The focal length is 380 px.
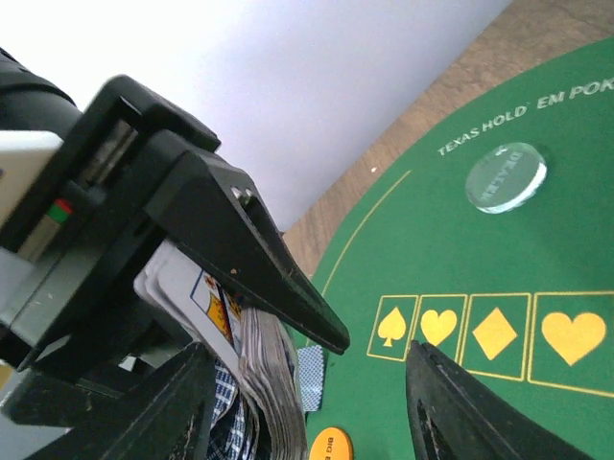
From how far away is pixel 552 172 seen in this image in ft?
0.883

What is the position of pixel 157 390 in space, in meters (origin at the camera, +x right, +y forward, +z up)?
(-0.027, 0.068, -0.029)

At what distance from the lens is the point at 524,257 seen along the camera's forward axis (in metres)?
0.255

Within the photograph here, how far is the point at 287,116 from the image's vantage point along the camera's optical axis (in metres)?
0.554

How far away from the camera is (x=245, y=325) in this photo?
104 mm

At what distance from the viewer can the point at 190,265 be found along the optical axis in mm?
100

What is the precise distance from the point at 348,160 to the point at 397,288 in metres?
0.315

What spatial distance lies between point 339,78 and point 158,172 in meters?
0.478

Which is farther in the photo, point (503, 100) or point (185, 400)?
point (503, 100)

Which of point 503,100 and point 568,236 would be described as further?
point 503,100

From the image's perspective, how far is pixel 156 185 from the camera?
0.097 metres

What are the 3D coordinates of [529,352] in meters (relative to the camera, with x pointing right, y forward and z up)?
(0.135, 0.223, -0.074)

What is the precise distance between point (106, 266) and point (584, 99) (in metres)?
0.334

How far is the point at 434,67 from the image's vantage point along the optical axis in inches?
20.48

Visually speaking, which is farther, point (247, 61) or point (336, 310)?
point (247, 61)

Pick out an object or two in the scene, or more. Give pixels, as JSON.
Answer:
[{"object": "clear dealer button", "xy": [507, 178]}]

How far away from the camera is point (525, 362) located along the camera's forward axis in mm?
223

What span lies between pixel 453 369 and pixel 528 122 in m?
0.303
